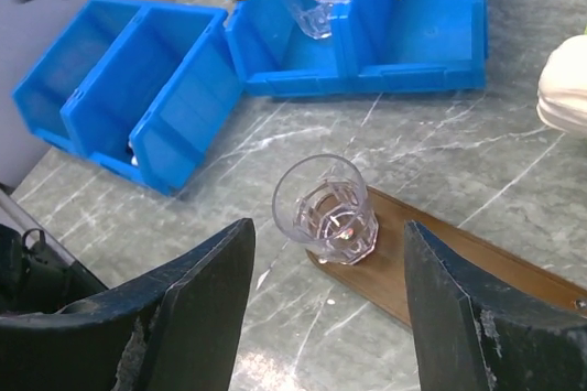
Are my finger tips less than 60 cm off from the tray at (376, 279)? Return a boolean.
true

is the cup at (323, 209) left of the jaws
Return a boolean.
true

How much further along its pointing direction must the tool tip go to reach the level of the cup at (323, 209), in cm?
17.5

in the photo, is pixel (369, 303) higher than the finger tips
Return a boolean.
false

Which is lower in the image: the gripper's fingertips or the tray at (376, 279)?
the tray at (376, 279)

